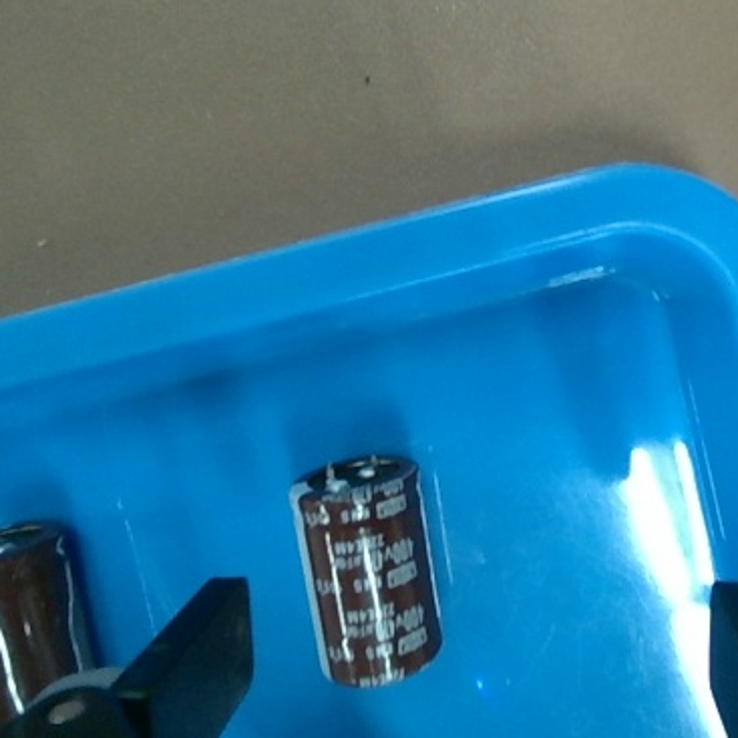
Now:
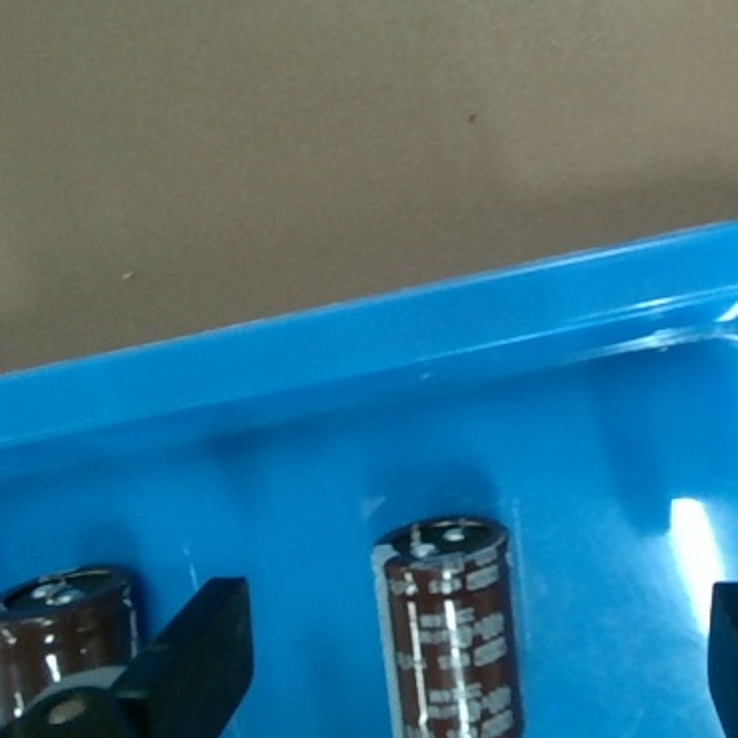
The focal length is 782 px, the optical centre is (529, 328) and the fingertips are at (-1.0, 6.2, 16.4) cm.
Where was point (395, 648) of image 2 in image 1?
[314, 577]
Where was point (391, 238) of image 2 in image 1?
[297, 196]
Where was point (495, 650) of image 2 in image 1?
[406, 573]
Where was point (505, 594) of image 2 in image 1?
[416, 522]
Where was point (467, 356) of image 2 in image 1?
[382, 299]
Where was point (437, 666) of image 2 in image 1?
[352, 589]
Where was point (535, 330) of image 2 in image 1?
[444, 272]
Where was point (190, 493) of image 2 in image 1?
[119, 448]
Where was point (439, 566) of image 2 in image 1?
[349, 497]
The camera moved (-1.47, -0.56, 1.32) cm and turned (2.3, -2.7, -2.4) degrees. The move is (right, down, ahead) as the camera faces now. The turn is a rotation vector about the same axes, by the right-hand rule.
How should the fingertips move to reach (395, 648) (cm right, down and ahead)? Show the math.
In image 1: (314, 577)
Lens distortion: small
With the camera's turn undone = (314, 577) rotated by (-2.3, 2.7, 2.4) degrees = (340, 600)
Disparity in x = 340 - 395 = -55 px
Pixels from centre = 340 - 529 = -189 px
Depth = (focal length · move right - pixels from centre · move ahead) / disparity = (782 · (-1.47) - (-189) · 1.32) / (-55) = (-1149.54 - (-249.48)) / (-55) = -900.06 / (-55) = 16.4 cm
Right of the camera = (x - centre x) · depth / focal length = (395 - 529) · 16.4 / 782 = -2.8 cm
Down from the camera = (y - centre y) · depth / focal length = (648 - 328) · 16.4 / 782 = 6.7 cm
Offset = (right, down, depth) - fingertips = (-2.8, 6.7, 16.4) - (-1.0, 6.2, 16.4) = (-1.8, 0.5, 0.0) cm
Between the fingers? yes
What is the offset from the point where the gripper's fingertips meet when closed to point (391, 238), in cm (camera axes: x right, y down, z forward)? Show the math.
In image 1: (297, 196)
Lens distortion: small
With the camera's turn undone = (297, 196) rotated by (-2.3, 2.7, 2.4) degrees = (343, 221)
Disparity in x = 343 - 391 = -48 px
Pixels from centre = 343 - 529 = -186 px
Depth = (focal length · move right - pixels from centre · move ahead) / disparity = (782 · (-1.47) - (-186) · 1.32) / (-48) = (-1149.54 - (-245.52)) / (-48) = -904.02 / (-48) = 18.8 cm
Right of the camera = (x - centre x) · depth / focal length = (391 - 529) · 18.8 / 782 = -3.3 cm
Down from the camera = (y - centre y) · depth / focal length = (238 - 328) · 18.8 / 782 = -2.2 cm
Offset = (right, down, depth) - fingertips = (-3.3, -2.2, 18.8) - (-1.0, 6.2, 16.4) = (-2.3, -8.4, 2.4) cm
Between the fingers? no
